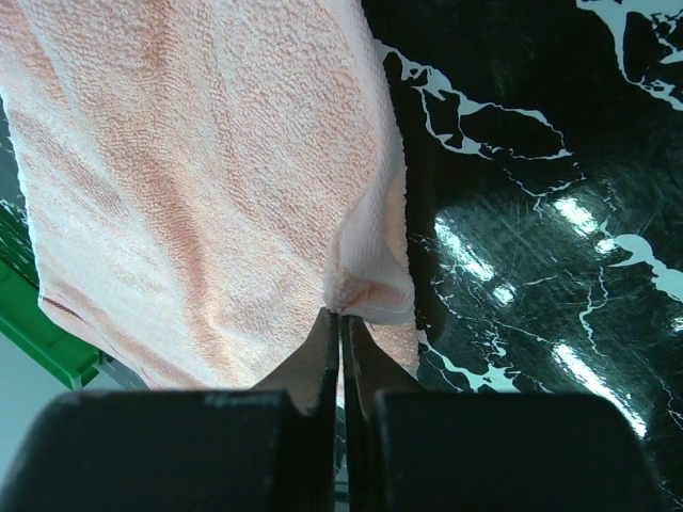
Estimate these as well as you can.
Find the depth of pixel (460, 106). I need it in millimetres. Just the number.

120

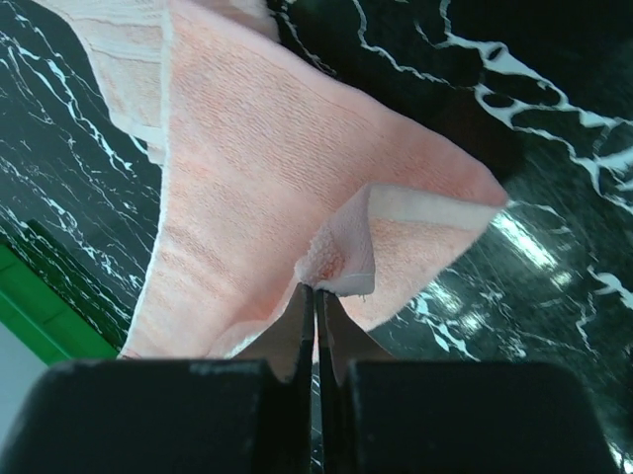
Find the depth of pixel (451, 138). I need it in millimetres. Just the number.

191

